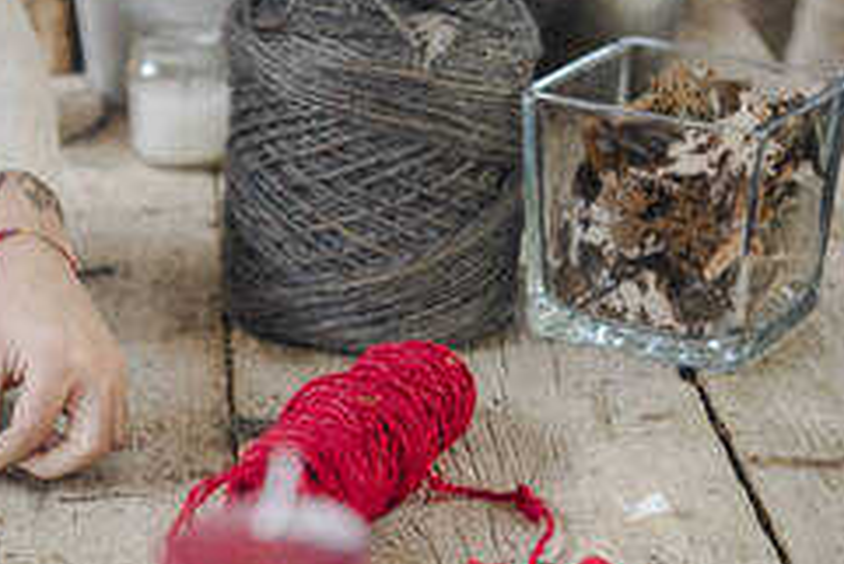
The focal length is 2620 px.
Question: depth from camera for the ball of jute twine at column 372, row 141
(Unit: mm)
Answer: Roughly 1408 mm from the viewpoint.

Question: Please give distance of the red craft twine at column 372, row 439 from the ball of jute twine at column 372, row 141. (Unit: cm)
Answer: Roughly 20.5 cm in a straight line.

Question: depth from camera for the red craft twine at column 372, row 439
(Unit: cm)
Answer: The red craft twine at column 372, row 439 sits about 127.4 cm away.

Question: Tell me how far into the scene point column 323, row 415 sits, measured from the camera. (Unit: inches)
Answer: 50.7 in, roughly.

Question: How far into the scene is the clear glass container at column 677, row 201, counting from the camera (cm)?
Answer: It's 138.1 cm away.

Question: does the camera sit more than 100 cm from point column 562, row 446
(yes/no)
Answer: Yes

